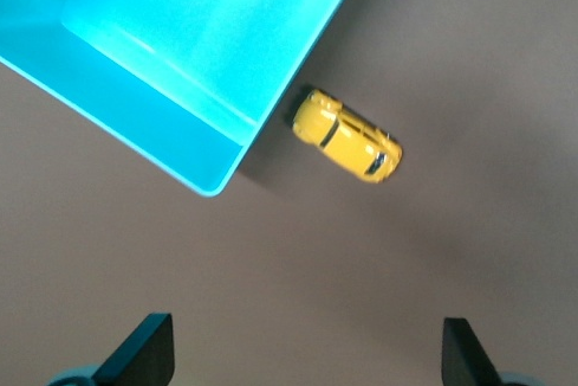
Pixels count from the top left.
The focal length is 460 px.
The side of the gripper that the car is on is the right.
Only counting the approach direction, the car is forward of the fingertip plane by 10.1 inches.
